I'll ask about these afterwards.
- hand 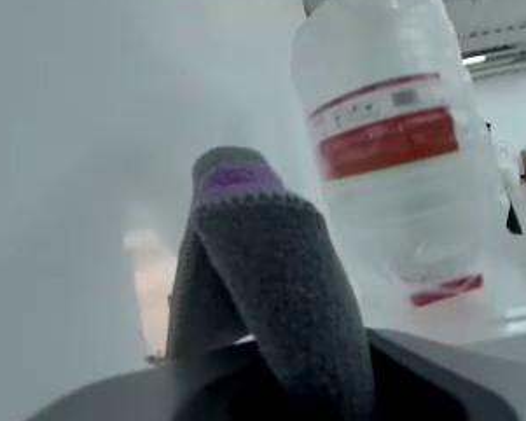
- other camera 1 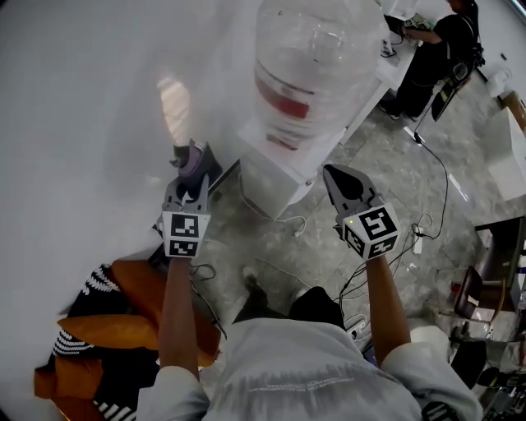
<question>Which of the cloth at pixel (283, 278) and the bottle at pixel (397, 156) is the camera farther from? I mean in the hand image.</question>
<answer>bottle</answer>
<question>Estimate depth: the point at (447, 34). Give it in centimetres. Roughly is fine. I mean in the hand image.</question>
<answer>23</answer>
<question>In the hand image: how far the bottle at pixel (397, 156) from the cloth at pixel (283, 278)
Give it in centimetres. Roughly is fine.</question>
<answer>26</answer>
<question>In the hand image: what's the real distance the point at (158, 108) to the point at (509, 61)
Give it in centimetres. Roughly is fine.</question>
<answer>564</answer>
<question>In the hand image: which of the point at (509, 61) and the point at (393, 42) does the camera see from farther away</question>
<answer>point at (509, 61)</answer>
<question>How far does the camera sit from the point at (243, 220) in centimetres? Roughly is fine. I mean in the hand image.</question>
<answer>7</answer>
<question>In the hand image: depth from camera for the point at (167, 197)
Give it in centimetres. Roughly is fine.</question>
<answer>37</answer>
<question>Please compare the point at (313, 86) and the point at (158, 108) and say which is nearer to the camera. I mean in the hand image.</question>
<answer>point at (313, 86)</answer>
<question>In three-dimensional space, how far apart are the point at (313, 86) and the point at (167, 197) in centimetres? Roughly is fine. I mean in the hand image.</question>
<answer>24</answer>
